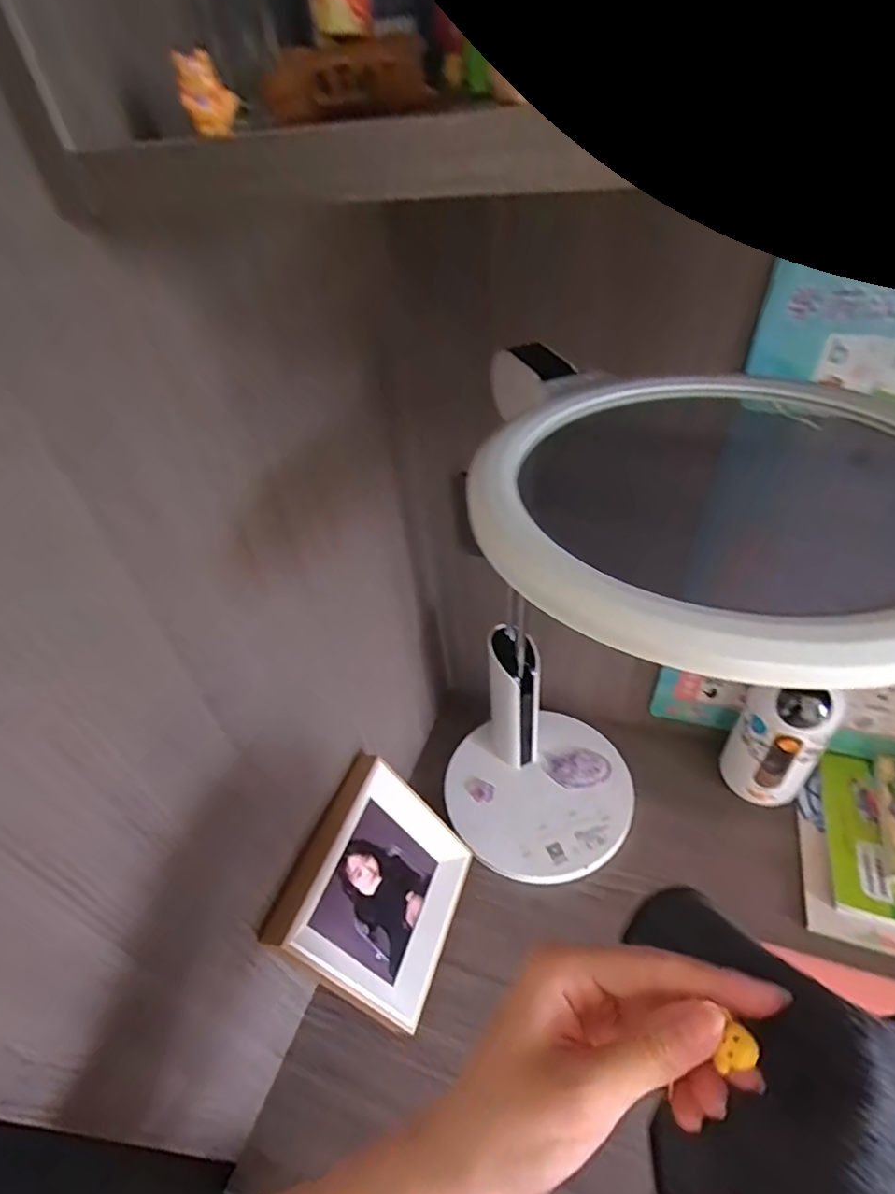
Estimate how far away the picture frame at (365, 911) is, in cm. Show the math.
Edge pixels: (429, 805), (324, 987)
Physical size ~ 19.7 cm
Size in pixels = sqrt((429 - 324)**2 + (987 - 805)**2) = 210 px
Focal length ~ 560 px
Distance = focal length * physical size / size in pixels = 560 * 19.7 / 210 = 52.5 cm
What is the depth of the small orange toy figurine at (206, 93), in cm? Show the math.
Edge pixels: (181, 52), (225, 137)
Physical size ~ 3.3 cm
Size in pixels = sqrt((225 - 181)**2 + (137 - 52)**2) = 96 px
Distance = focal length * physical size / size in pixels = 560 * 3.3 / 96 = 19.2 cm
